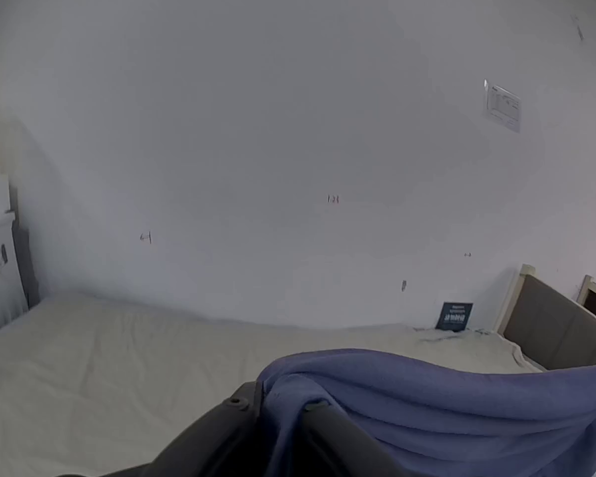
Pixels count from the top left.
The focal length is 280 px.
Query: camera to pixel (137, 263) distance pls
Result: 94.5 cm
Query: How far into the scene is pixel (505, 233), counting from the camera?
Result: 103.3 cm
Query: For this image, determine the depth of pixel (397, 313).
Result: 108.2 cm
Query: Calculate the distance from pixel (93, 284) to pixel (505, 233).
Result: 177.5 cm
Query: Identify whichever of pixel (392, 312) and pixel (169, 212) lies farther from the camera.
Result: pixel (392, 312)
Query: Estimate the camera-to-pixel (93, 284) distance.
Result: 94.9 cm
